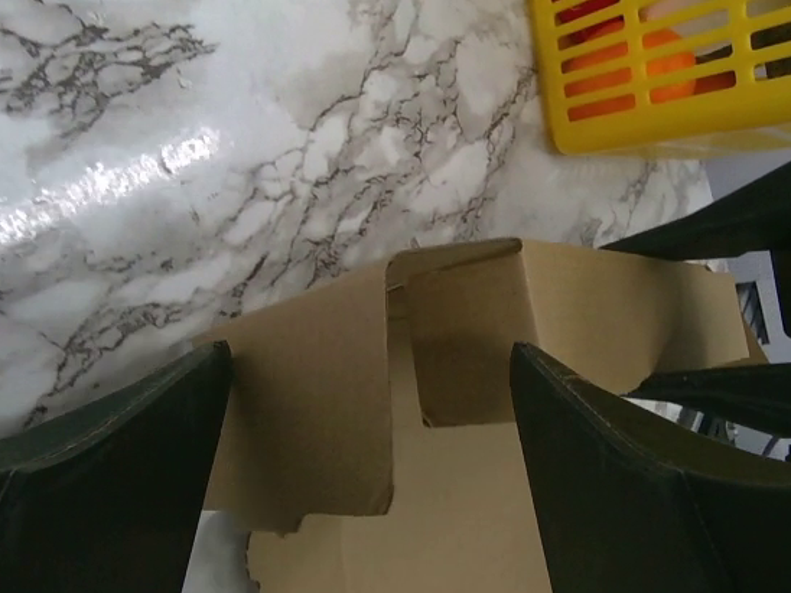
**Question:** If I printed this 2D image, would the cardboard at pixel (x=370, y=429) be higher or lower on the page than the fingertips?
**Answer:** lower

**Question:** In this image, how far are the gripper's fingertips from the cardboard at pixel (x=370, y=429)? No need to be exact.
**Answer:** 32mm

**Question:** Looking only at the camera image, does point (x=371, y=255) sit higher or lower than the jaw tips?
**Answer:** higher

